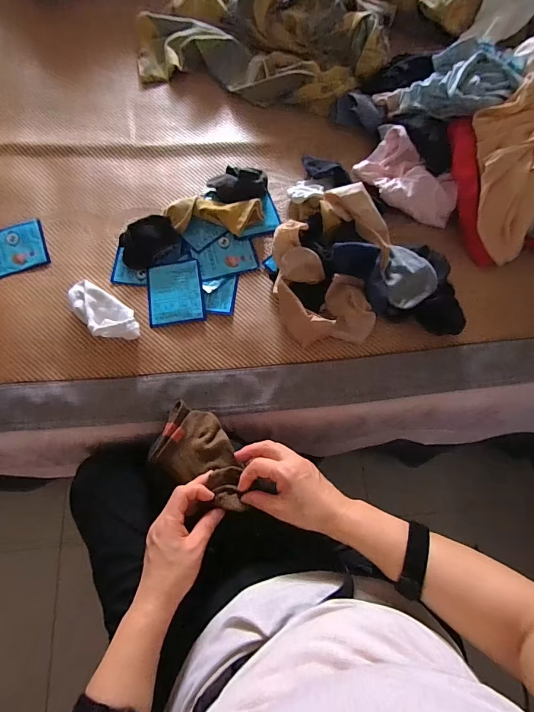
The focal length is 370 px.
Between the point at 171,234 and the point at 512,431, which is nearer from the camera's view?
the point at 171,234

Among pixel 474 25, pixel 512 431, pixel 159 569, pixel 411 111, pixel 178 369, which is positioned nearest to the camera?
pixel 159 569

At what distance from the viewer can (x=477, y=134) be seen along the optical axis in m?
0.571

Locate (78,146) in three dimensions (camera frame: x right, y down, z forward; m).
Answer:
(-0.346, -0.383, 0.676)

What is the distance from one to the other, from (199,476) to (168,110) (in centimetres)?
69.4

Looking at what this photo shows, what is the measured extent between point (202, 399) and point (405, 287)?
0.354 meters

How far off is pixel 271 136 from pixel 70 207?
1.295 ft

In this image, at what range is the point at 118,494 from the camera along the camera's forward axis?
560mm

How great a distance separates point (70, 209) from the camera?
0.634 m

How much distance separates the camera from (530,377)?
0.596 meters

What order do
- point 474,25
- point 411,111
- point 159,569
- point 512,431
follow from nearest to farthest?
point 159,569 < point 411,111 < point 512,431 < point 474,25

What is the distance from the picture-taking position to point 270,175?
0.687 meters

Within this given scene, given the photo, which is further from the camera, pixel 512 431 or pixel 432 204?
pixel 512 431

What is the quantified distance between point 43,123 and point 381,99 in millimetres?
624

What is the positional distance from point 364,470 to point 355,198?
27.88 inches

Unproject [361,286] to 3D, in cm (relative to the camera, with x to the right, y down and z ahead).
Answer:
(14.3, -10.5, 55.8)

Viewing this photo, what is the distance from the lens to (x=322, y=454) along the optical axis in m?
0.717

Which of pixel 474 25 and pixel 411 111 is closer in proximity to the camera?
pixel 411 111

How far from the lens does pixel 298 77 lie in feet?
2.299

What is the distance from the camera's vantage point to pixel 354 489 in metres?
0.998

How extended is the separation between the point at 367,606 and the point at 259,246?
0.518 metres

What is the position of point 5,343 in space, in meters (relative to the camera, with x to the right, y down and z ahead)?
(-0.397, -0.018, 0.561)

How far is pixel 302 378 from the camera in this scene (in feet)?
1.872
